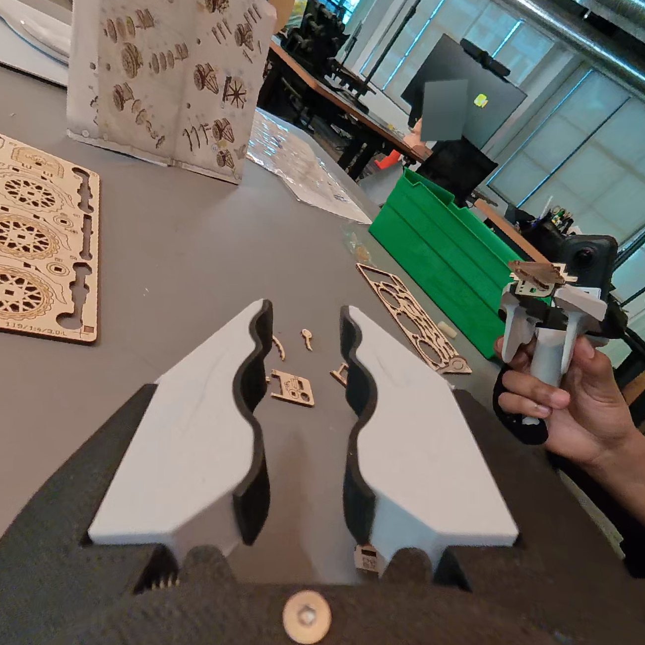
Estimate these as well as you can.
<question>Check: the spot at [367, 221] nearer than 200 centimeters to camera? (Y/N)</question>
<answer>Y</answer>
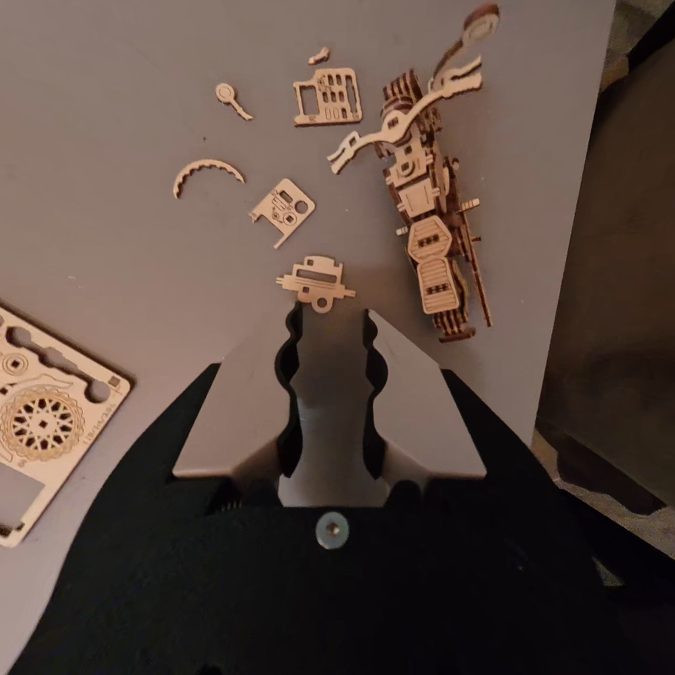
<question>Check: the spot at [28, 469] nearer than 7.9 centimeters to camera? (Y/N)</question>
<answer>N</answer>
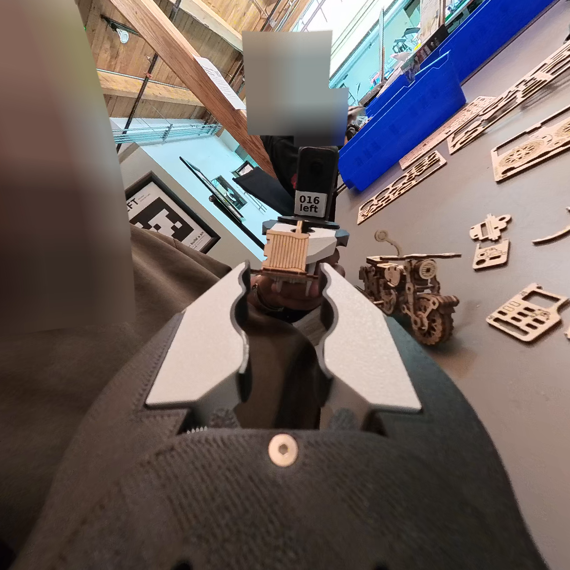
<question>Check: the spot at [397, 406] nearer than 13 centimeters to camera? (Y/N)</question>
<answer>Y</answer>
